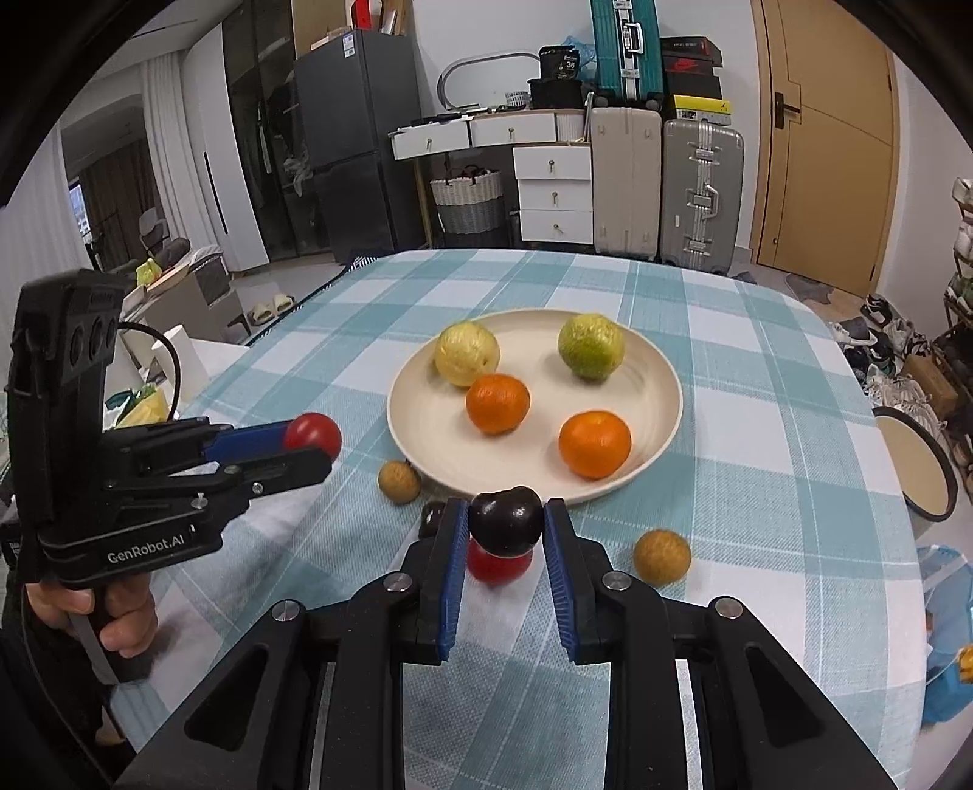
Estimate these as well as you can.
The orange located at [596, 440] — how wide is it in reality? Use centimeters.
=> My estimate is 4.0 cm.
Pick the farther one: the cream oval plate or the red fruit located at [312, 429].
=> The cream oval plate is further.
